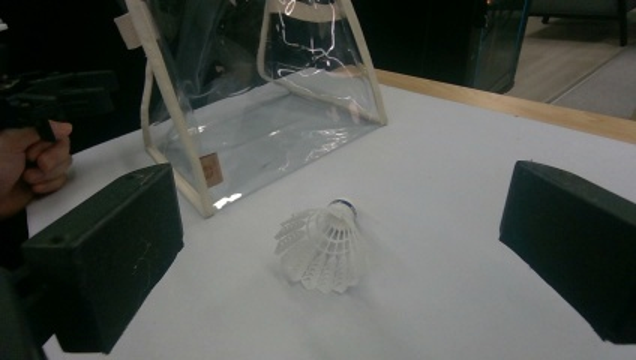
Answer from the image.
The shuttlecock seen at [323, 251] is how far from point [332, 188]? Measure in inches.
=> 3.3 in
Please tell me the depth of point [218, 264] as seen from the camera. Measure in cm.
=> 26.3 cm
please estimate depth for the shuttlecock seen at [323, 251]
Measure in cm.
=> 25.9 cm
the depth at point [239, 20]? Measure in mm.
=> 451 mm
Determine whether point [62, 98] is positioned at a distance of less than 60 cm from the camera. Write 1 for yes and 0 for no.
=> 1
